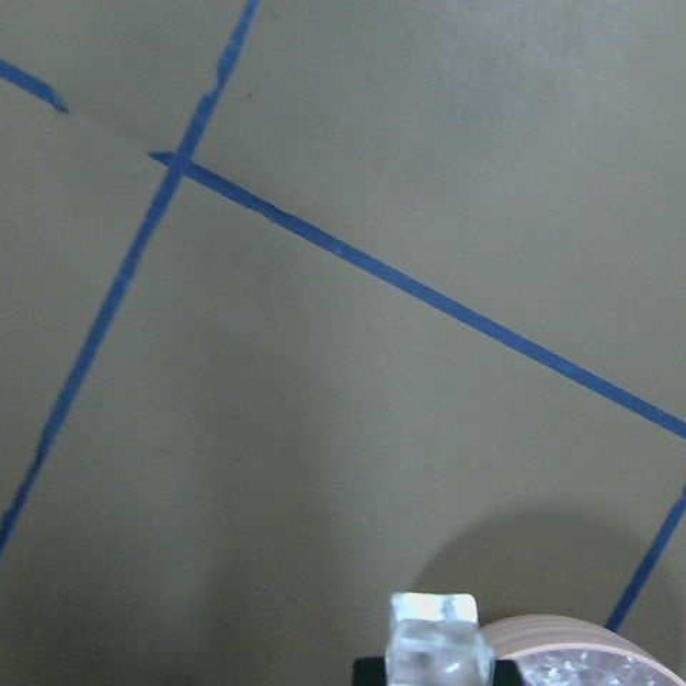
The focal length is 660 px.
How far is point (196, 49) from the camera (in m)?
0.405
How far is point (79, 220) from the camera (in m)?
0.413
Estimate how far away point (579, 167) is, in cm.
42.6
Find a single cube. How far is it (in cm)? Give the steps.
Position in the image: (430, 639)
Edge pixels: (389, 638), (483, 638)
Apparent size = 483 - 389 = 94 px
Real size ≈ 2.3 cm
Distance from the camera = focal length · real size / apparent size = 660 · 2.3 / 94 = 16.1 cm
